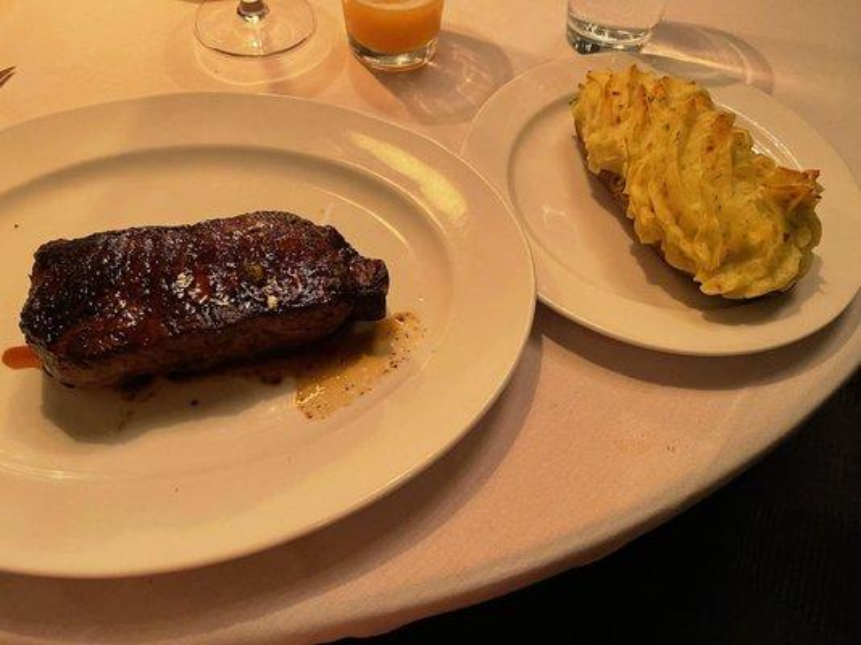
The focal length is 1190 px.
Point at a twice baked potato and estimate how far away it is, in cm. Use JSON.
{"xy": [697, 183], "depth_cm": 56.5}
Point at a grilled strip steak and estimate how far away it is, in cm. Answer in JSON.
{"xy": [192, 295], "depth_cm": 51.7}
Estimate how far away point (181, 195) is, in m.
0.595
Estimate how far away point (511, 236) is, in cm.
55.1
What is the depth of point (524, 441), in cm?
51.9
